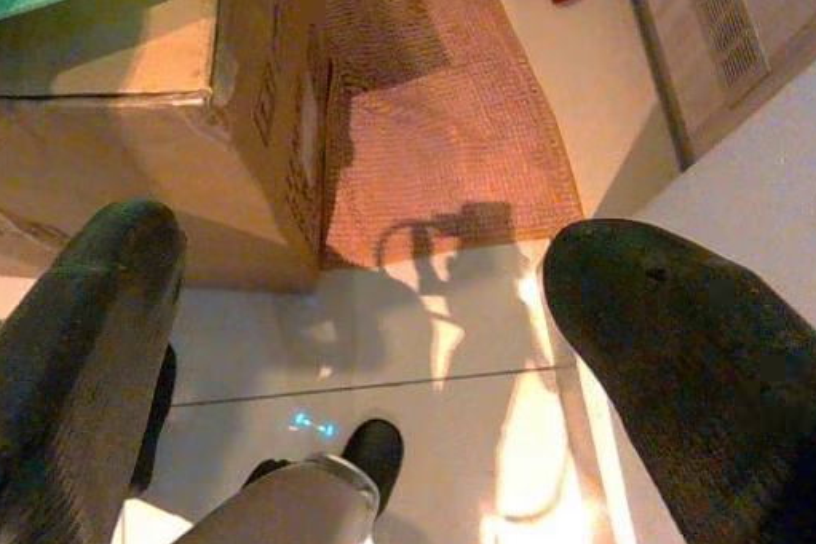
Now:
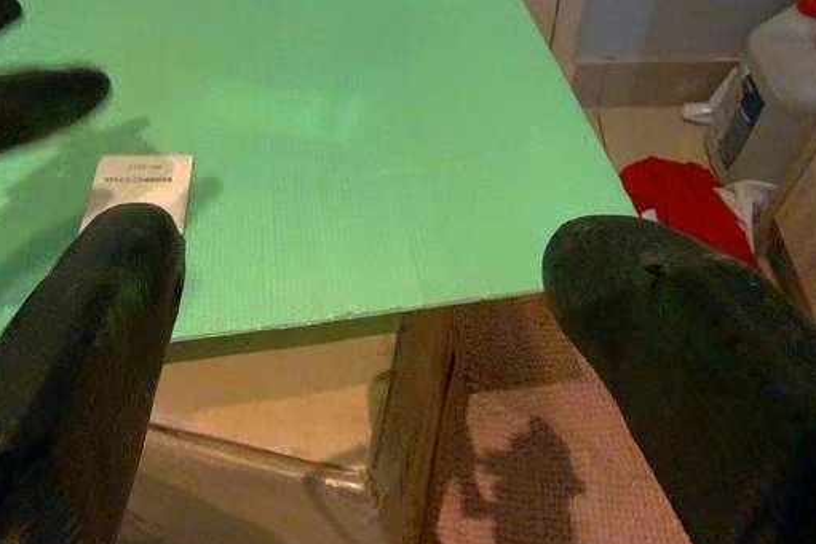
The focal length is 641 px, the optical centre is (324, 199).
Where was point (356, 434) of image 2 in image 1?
[195, 64]
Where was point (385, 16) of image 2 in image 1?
out of view
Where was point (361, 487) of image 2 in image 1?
[201, 101]
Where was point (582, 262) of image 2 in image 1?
on the gripper
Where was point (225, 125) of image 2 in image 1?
out of view
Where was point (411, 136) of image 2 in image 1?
out of view
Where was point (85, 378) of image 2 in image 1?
on the gripper
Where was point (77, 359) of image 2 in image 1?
on the gripper
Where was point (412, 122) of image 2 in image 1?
out of view
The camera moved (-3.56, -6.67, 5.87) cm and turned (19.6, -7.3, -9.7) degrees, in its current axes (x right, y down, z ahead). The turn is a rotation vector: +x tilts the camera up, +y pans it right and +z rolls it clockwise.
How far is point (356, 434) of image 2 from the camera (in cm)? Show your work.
Match in image 1: (195, 64)
Lens distortion: small
Corrected for the turn = (195, 64) rotated by (-19.6, 7.3, 9.7) degrees = (285, 273)
Shift in y = 273 − 434 = -161 px
Pixels from centre = 273 − 199 = 74 px
Depth = (focal length × move down − pixels from centre × move ahead) / shift = (641 × (-6.67) − 74 × 5.87) / (-161) = (-4275.47 − 434.38) / (-161) = -4709.85 / (-161) = 29.3 cm
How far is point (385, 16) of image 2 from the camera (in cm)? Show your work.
Match in image 1: out of view, so can't triangulate
Estimated depth ≈ 41.7 cm
